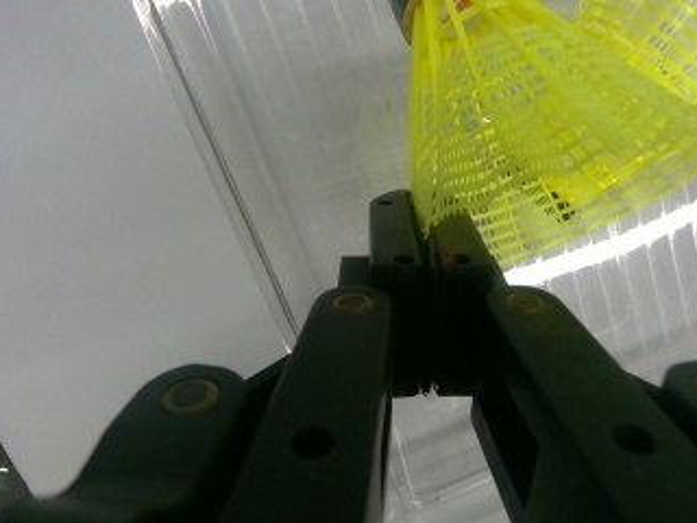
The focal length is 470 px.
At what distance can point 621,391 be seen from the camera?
5.8cm

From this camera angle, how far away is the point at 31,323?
0.160m

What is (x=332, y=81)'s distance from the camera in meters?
0.153

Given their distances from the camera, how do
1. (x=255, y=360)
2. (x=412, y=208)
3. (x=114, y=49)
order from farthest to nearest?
(x=255, y=360), (x=114, y=49), (x=412, y=208)

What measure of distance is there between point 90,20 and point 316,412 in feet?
0.471

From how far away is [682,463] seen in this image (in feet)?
0.156

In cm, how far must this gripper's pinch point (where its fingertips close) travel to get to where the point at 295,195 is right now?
6.3

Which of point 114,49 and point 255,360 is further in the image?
point 255,360

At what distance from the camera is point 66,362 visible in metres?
0.163

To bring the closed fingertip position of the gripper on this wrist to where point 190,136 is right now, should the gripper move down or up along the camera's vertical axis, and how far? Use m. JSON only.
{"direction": "up", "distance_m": 0.035}

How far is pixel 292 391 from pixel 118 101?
0.126 metres

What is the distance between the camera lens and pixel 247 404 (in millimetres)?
64

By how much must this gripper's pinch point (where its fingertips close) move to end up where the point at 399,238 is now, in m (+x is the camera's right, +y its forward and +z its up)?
(-0.003, -0.010, 0.000)

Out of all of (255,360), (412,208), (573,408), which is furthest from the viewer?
(255,360)

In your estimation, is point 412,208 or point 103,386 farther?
point 103,386

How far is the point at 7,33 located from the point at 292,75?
0.265 ft

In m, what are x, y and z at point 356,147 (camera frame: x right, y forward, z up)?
(0.003, 0.158, 0.038)

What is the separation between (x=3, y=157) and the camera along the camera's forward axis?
0.150m

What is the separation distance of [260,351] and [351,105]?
89mm

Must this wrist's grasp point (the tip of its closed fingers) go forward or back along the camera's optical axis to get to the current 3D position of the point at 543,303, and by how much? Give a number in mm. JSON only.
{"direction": "back", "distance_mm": 28}

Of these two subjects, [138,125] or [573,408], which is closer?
[573,408]

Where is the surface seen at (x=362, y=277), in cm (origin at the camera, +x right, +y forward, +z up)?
(0.3, 9.6, -0.3)

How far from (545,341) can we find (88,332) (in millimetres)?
148

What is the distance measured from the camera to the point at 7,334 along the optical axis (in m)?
0.160

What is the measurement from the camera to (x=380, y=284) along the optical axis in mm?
87

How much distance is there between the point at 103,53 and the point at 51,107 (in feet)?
0.074

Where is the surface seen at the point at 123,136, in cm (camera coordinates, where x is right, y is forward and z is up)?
(-6.9, 15.1, 3.9)
